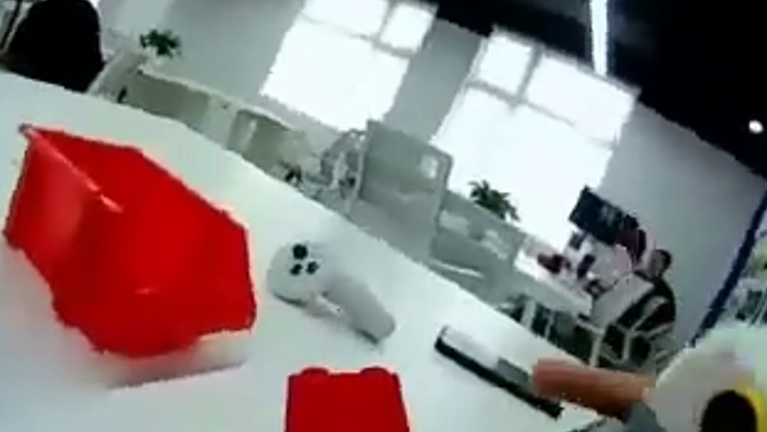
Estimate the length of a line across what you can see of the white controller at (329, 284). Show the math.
True size ≈ 11.5 cm
Edge pixels: (272, 259), (385, 309)
Size in pixels = √((385 - 272)² + (309 - 259)²) = 124 px
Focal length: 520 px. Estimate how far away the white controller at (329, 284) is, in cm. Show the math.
Depth = focal length × true size / size in pixels = 520 × 11.5 / 124 = 48.2 cm
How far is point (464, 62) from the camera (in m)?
4.579
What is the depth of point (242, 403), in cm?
28.9
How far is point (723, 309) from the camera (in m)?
3.145
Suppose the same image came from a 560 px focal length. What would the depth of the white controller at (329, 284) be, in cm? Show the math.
Depth = focal length × true size / size in pixels = 560 × 11.5 / 124 = 51.9 cm
